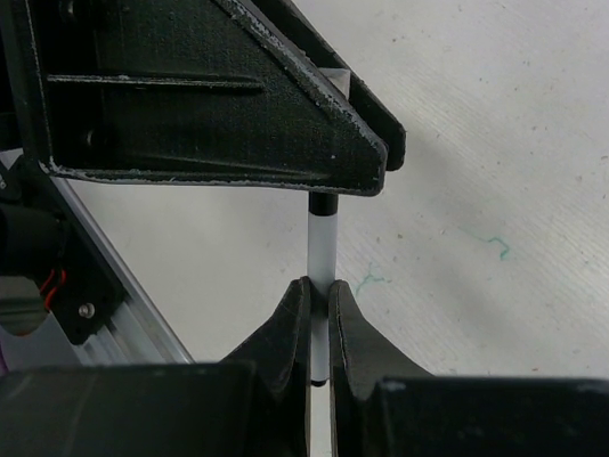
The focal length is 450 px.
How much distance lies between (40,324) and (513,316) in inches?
16.45

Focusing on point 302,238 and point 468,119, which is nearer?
point 468,119

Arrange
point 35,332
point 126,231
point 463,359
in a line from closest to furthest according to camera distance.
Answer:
1. point 463,359
2. point 126,231
3. point 35,332

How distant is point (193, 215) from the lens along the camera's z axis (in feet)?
1.257

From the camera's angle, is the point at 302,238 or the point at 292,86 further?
the point at 302,238

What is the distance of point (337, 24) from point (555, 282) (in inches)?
9.62

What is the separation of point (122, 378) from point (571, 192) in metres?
0.296

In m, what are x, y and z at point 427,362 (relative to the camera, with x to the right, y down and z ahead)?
(0.081, 0.089, 0.293)

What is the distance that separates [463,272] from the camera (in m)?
0.289

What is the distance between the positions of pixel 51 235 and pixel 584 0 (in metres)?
0.452

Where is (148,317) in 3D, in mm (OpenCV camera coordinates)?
(-133, 76, 389)

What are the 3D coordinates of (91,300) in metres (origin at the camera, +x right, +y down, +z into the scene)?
(-0.188, 0.063, 0.403)

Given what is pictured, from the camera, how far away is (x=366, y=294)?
315 millimetres

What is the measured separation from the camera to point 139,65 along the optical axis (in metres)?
0.109

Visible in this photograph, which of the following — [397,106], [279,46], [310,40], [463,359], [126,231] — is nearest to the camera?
[279,46]

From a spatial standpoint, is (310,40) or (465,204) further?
(465,204)

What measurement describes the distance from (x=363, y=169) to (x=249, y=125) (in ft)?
0.096

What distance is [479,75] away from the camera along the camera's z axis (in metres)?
0.297

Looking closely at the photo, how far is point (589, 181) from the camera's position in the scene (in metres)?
0.265

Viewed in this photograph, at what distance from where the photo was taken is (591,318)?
0.257 m

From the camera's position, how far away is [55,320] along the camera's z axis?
1.412ft

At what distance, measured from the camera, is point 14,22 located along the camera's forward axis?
0.100m

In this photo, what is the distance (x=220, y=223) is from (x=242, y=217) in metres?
0.021
